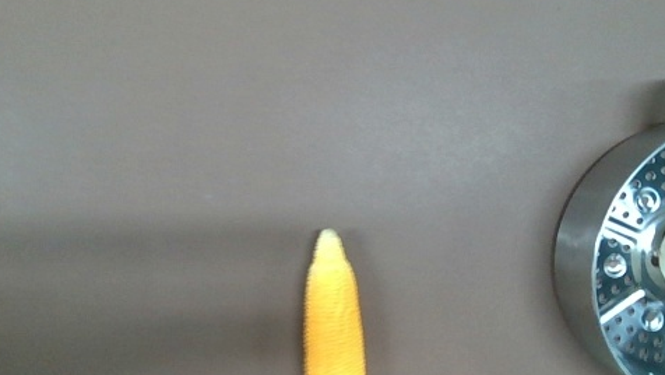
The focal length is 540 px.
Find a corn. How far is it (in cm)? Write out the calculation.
Position in the image: (334, 337)
Edges: (305, 350), (363, 347)
Size in the image = sqrt((363 - 305)**2 + (350 - 347)**2) = 58 px
True size ~ 4.9 cm
Distance from the camera = focal length * true size / size in the image = 540 * 4.9 / 58 = 45.6 cm
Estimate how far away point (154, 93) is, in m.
0.46
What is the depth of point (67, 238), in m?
0.47
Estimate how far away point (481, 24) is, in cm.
44.9
